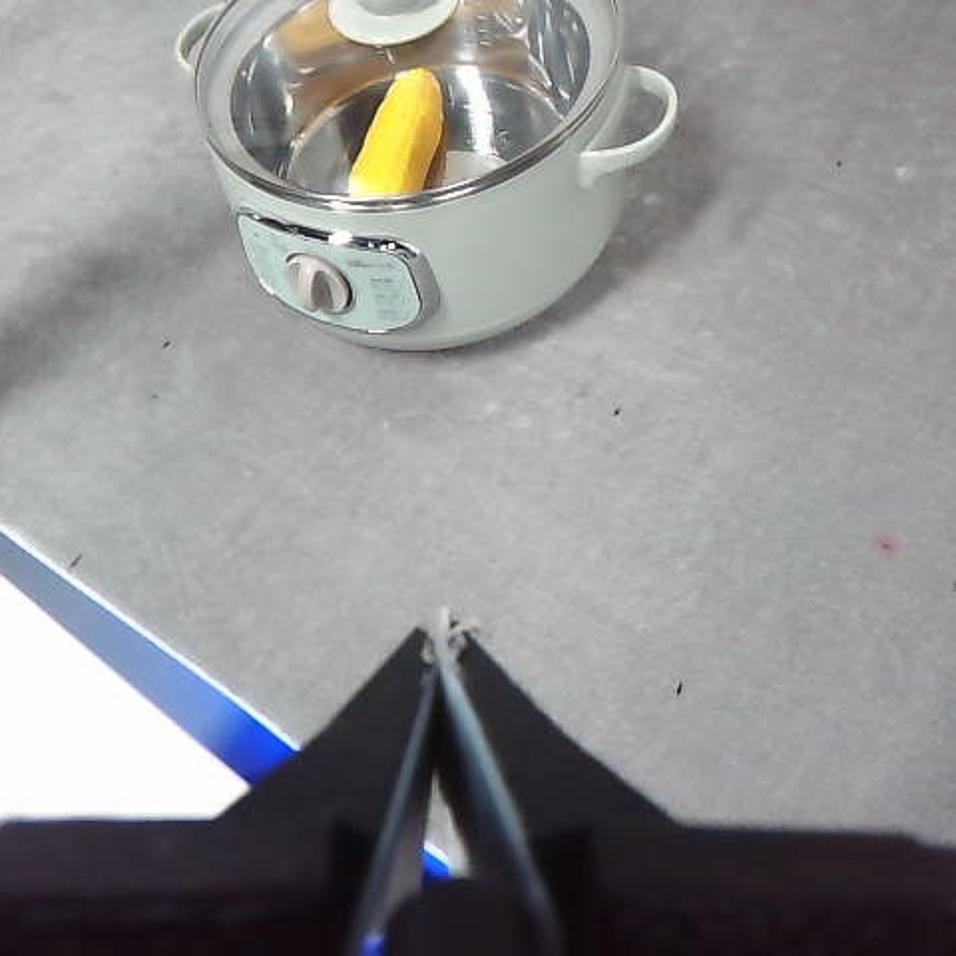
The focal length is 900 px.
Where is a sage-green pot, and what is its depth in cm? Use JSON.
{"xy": [473, 247], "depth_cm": 46.9}
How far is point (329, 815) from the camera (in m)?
0.078
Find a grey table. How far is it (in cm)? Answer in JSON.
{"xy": [751, 500], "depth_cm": 48.6}
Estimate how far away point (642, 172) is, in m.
0.608
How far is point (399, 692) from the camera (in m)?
0.105
